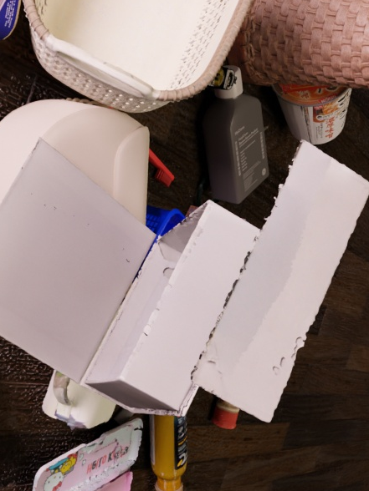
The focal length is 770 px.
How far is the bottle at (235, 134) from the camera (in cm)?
101.5
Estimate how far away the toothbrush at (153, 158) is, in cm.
88.7
